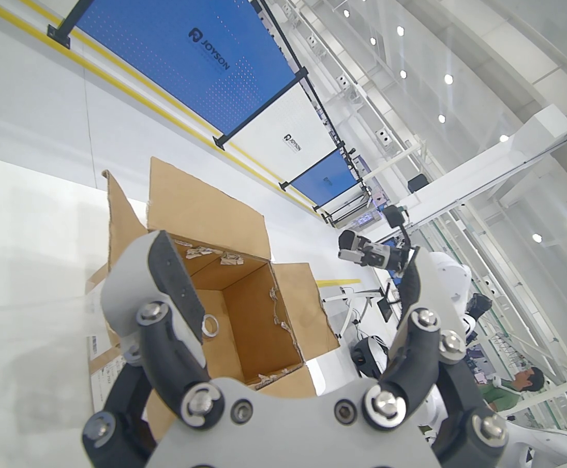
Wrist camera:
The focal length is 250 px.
line length the box seen at (207, 207) to point (51, 216):
0.25 m
closer to camera (point (372, 137) vs the box seen at (207, 207)):
The box seen at (207, 207)
nearer item, point (51, 216) vs point (331, 178):
Point (51, 216)
camera range to point (388, 180):
6.30 m
point (388, 180) ↔ point (537, 357) distance:
5.77 m
viewer distance to point (460, 214):
6.49 m
viewer distance to point (427, 40):
5.84 m
